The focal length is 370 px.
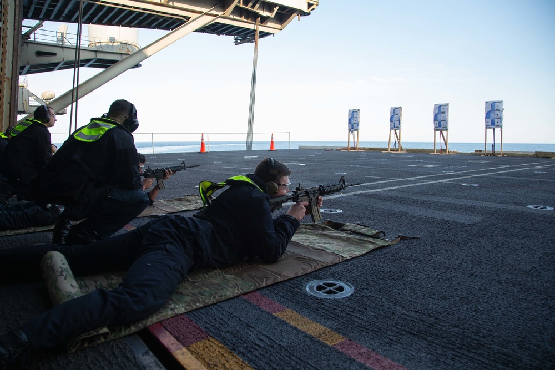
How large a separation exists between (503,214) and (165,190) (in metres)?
5.75

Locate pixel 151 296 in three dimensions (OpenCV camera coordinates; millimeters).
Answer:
(-690, 610, 2039)

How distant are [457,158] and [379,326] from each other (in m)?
17.6

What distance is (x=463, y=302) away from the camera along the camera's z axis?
2.35m

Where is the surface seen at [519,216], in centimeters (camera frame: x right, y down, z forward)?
(317, 41, 489)

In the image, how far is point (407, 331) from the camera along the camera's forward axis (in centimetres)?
200

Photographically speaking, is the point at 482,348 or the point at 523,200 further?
the point at 523,200

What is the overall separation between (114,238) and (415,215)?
3.80m

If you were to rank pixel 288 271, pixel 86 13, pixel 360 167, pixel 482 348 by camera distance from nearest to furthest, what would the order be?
pixel 482 348
pixel 288 271
pixel 360 167
pixel 86 13

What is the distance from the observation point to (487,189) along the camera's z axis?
24.1ft

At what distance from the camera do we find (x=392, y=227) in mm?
4344

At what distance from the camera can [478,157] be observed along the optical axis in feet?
64.1

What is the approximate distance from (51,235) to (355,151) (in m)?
23.3

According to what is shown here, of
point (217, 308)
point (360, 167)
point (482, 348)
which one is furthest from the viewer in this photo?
point (360, 167)

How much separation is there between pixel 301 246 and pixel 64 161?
222cm

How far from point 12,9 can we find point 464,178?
1139cm

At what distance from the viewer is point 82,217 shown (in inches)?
135

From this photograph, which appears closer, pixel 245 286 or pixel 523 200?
pixel 245 286

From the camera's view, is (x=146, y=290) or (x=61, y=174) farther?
(x=61, y=174)

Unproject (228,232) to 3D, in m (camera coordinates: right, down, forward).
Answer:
(-0.35, 0.34, 2.69)

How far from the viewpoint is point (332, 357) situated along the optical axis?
175 centimetres

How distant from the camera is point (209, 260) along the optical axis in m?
2.64

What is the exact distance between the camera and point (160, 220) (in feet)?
8.66
